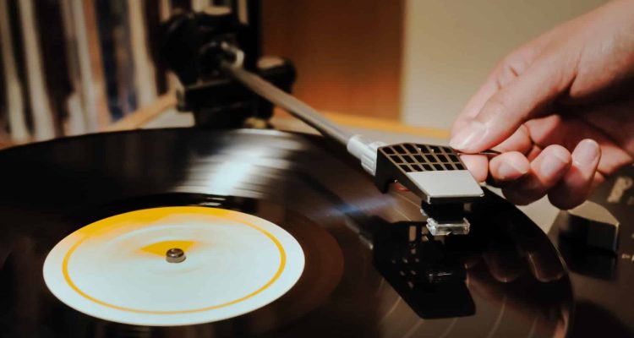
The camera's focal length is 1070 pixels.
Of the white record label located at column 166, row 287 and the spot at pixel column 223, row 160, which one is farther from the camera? the spot at pixel column 223, row 160
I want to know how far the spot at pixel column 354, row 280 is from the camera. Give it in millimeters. 385mm
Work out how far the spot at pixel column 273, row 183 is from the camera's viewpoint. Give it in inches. 18.2in
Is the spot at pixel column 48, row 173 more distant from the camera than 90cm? no
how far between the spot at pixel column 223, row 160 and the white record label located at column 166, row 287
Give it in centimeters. 9.7cm
